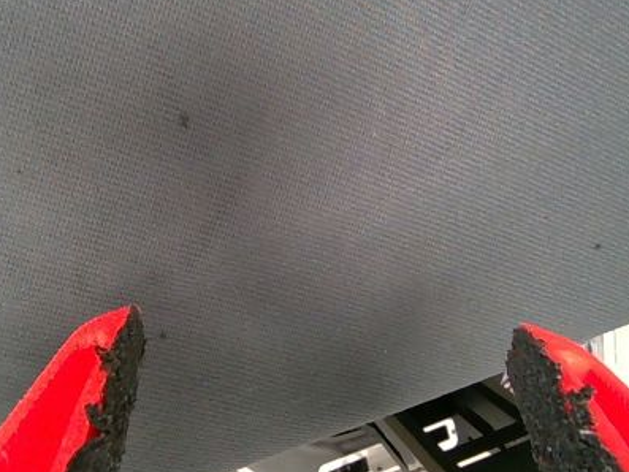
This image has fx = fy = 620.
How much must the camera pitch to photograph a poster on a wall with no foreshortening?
~62°

